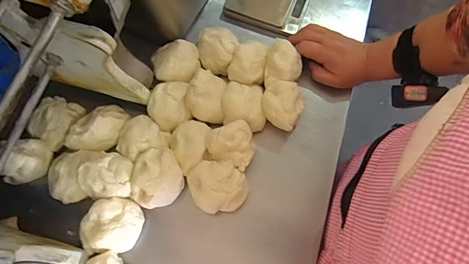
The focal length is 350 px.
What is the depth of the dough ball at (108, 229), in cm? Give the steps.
Endpoints: (79, 224), (144, 224)
True span ~ 7.8 cm
Span in pixels = 144 - 79 = 65 px
Distance from the camera = focal length * true span / span in pixels = 350 * 7.8 / 65 = 42.0 cm
